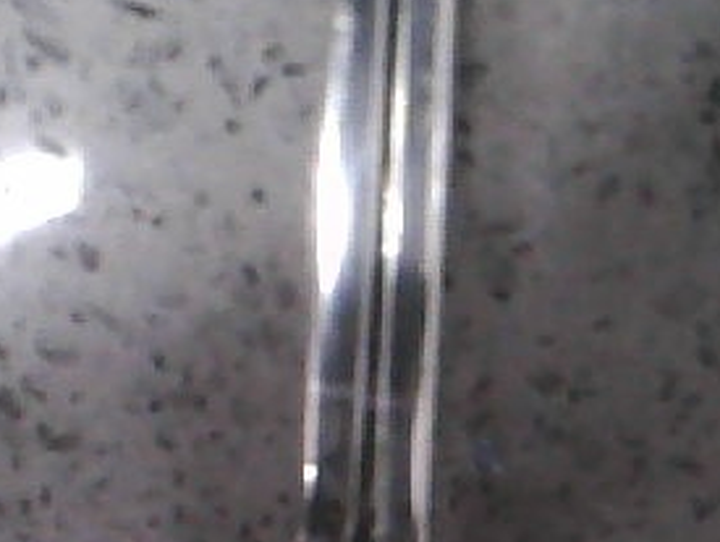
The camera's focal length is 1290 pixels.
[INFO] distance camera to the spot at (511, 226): 11 centimeters.
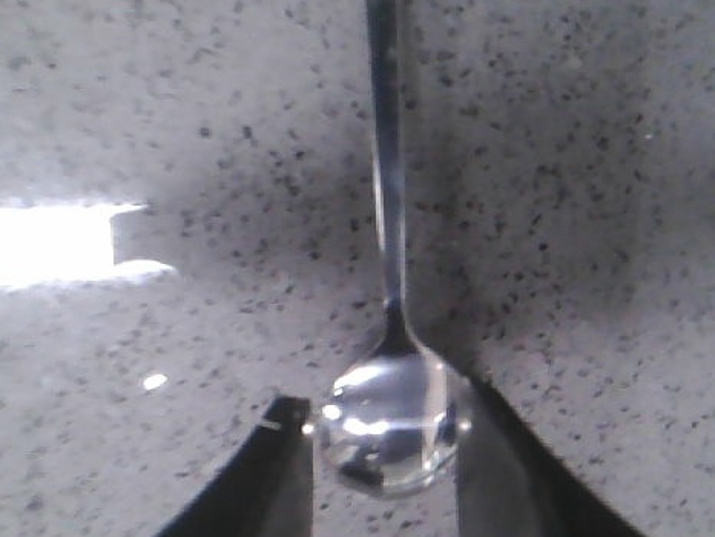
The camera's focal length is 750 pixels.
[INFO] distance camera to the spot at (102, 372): 17 centimeters.
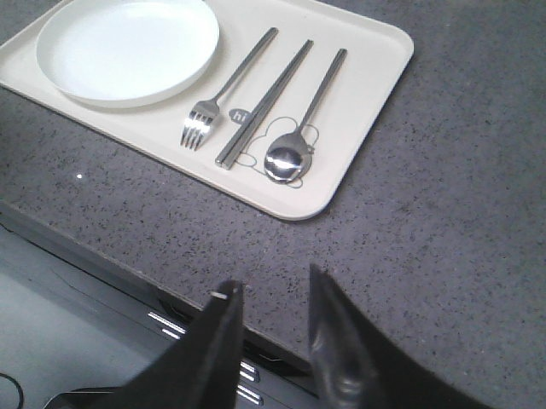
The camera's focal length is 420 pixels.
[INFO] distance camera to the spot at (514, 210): 34 centimeters.
